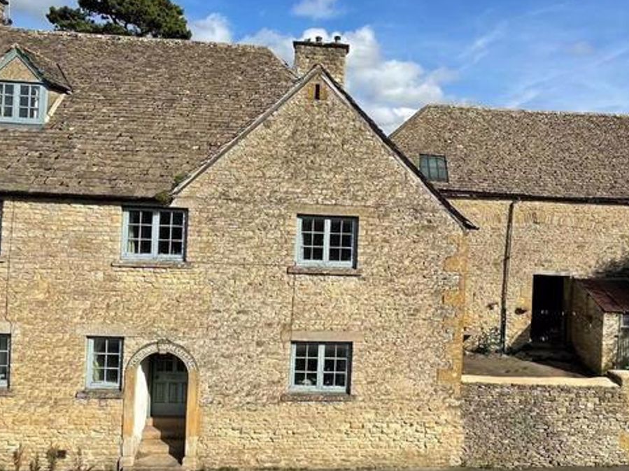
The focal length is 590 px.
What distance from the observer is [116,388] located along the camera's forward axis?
44.3 ft

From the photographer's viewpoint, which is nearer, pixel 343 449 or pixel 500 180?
pixel 343 449

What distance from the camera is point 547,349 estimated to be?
2336 centimetres

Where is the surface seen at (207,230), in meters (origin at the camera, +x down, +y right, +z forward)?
(-0.15, -2.29, 13.23)

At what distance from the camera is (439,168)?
23530mm

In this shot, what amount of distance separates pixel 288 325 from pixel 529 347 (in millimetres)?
13882

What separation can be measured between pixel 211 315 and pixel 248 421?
247 cm

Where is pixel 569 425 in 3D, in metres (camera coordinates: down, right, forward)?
(4.34, 5.90, 13.43)

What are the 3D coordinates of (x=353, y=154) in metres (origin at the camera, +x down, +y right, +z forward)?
(-1.88, 0.93, 13.20)

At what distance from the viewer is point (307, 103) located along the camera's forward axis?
42.8ft

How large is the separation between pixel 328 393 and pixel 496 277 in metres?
12.1

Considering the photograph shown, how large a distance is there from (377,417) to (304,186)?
544 cm

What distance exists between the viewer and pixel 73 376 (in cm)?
1334

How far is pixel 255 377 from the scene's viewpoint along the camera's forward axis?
13385 millimetres

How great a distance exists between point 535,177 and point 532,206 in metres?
1.34

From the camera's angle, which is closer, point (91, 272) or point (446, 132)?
point (91, 272)

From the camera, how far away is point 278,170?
519 inches

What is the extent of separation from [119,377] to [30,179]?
185 inches

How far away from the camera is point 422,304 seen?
527 inches

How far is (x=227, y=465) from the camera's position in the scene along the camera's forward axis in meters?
13.5
